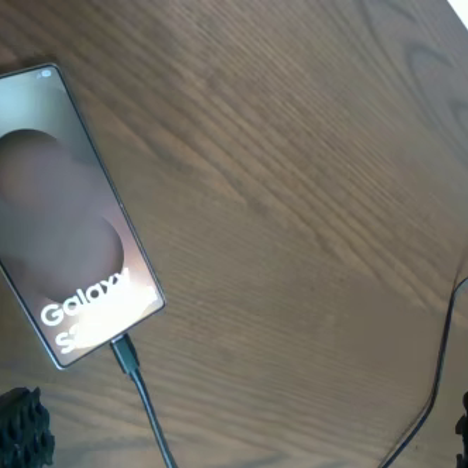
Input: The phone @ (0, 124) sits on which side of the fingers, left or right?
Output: Left.
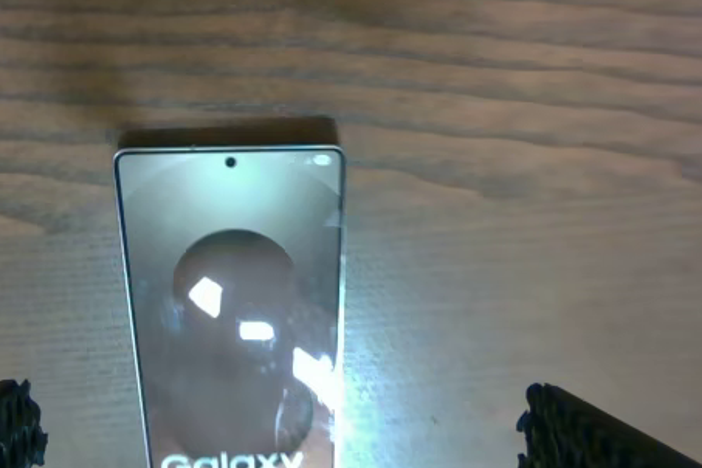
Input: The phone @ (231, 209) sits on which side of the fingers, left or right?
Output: Left.
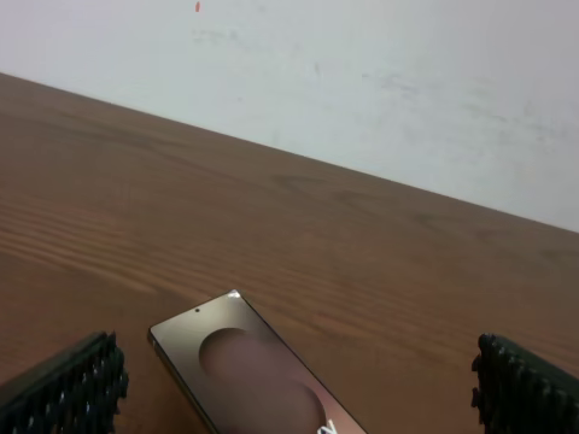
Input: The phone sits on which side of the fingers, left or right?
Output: Left.
